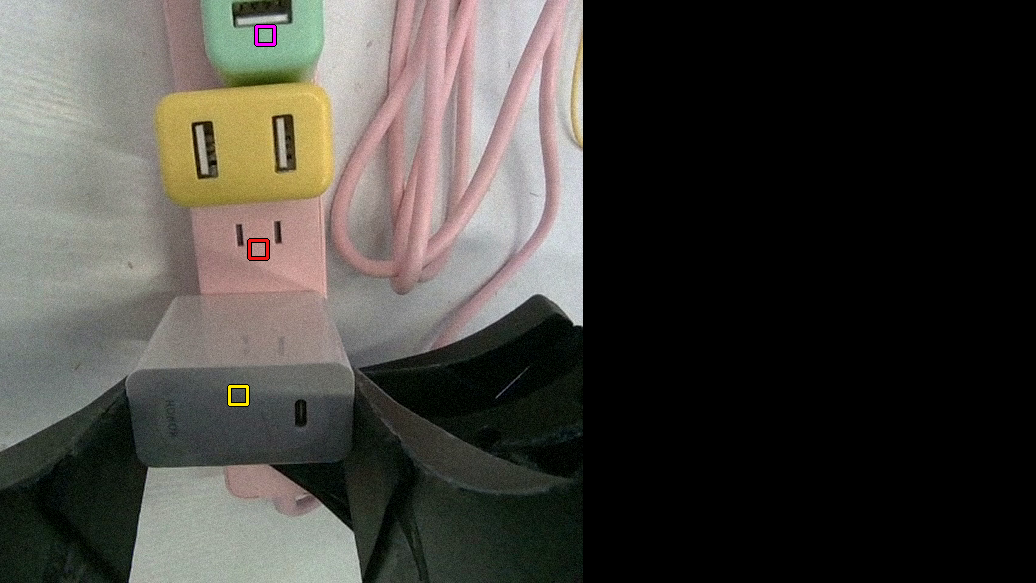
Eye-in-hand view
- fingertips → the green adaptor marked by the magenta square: 0.09 m
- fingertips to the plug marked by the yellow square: 0.04 m
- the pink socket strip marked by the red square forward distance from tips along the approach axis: 0.04 m
